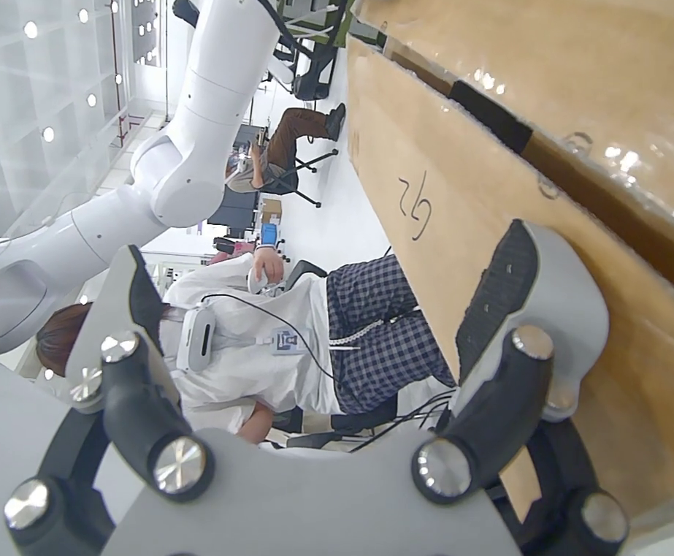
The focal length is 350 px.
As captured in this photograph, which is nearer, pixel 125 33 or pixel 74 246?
pixel 74 246

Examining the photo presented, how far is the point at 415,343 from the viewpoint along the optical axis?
794 millimetres

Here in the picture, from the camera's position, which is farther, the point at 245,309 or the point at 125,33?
the point at 125,33

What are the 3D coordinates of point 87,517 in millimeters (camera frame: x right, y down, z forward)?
(-47, 45, 66)

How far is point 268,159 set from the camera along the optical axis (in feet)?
8.729

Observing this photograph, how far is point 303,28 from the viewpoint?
1662mm

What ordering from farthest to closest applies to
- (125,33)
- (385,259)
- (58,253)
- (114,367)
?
(125,33), (385,259), (58,253), (114,367)

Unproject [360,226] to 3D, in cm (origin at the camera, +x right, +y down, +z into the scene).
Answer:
(13.3, -32.8, 224.9)

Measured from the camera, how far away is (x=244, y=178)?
9.026 feet

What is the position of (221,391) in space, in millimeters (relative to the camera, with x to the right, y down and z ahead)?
(-303, 293, 929)

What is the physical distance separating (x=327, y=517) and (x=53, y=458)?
0.057 meters

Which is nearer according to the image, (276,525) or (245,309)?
(276,525)

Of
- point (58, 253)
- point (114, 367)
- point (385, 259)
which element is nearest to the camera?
point (114, 367)

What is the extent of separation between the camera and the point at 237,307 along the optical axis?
3.120 ft

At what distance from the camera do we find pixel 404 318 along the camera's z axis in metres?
0.887

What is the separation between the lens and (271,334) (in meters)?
0.969

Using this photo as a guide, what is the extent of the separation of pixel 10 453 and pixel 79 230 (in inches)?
10.71

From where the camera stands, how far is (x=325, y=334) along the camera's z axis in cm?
95.5

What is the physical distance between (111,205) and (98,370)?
0.470 meters

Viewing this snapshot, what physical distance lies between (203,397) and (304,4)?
6.067ft

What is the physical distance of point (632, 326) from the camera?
0.272 feet

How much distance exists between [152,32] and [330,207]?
5.120 m
